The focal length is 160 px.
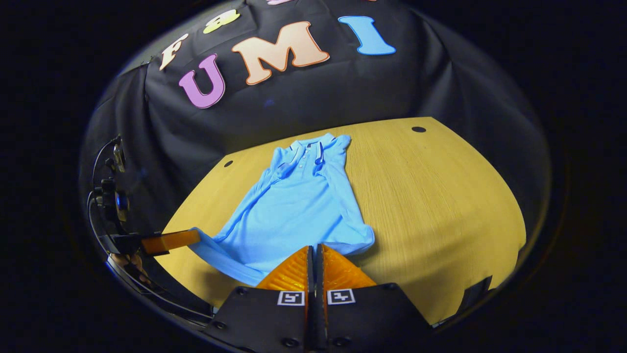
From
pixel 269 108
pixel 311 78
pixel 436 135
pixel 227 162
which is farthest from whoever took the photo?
pixel 227 162

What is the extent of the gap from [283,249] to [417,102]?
2.640ft

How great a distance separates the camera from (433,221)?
0.202 meters

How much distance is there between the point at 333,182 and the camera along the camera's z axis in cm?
33.9

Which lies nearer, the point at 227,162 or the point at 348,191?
the point at 348,191

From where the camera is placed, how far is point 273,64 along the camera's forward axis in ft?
1.456

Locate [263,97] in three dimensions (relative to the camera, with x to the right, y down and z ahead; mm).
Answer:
(-213, -399, 559)

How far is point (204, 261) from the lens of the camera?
24.4 centimetres

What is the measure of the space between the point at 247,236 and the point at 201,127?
670 millimetres

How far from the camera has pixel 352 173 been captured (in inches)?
14.31

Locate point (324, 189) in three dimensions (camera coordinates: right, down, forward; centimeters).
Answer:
(2.3, 2.2, 33.8)

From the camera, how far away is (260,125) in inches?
25.80

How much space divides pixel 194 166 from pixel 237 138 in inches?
13.41

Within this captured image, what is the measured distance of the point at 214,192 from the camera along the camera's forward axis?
0.473 m

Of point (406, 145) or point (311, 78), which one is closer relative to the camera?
point (406, 145)

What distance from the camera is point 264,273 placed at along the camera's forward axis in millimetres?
202

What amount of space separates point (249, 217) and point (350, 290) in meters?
0.315

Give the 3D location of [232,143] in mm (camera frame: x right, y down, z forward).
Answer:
(-418, -217, 714)

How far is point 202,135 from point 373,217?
82.8 centimetres

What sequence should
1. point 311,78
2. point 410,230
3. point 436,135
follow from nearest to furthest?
point 410,230
point 436,135
point 311,78

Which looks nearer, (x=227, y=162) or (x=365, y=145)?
(x=365, y=145)

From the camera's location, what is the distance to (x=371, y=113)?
1.915 feet

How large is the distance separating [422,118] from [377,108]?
0.213 meters
